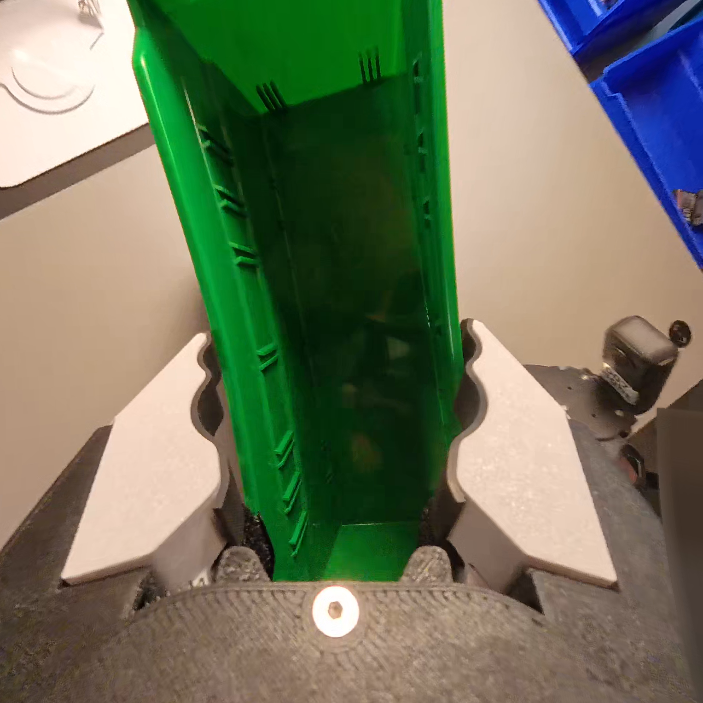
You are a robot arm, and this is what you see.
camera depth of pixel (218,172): 6.0 inches
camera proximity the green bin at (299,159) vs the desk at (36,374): The green bin
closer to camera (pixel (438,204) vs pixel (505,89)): Pixel (438,204)
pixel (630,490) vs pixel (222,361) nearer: Pixel (630,490)
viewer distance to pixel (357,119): 7.8 inches
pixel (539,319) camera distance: 17.9 inches
